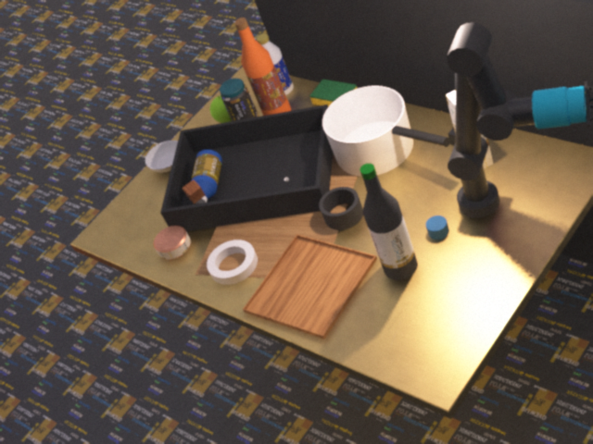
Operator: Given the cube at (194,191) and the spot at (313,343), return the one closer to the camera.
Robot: the spot at (313,343)
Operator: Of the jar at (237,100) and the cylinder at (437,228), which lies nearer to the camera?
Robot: the cylinder
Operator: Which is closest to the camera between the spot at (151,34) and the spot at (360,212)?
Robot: the spot at (360,212)
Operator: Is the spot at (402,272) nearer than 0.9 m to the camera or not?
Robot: no
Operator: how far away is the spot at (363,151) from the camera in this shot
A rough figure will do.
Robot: approx. 2.3 m
